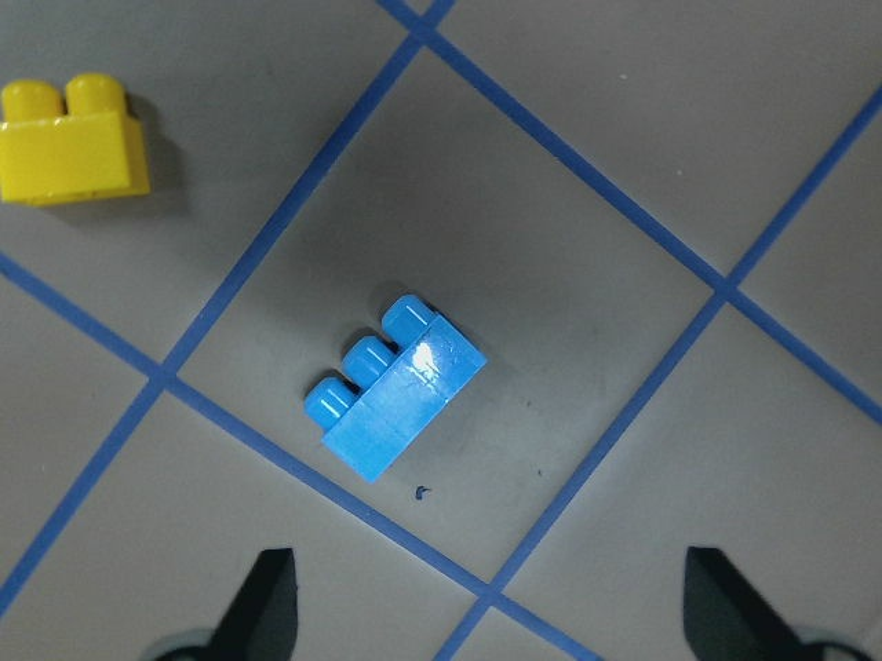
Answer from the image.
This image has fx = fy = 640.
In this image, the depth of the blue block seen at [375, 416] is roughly 35.0 cm.
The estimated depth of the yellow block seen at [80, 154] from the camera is 31.6 cm.
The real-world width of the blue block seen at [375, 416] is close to 5.8 cm.
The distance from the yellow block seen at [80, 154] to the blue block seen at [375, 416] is 19.9 cm.
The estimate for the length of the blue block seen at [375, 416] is 9.4 cm.
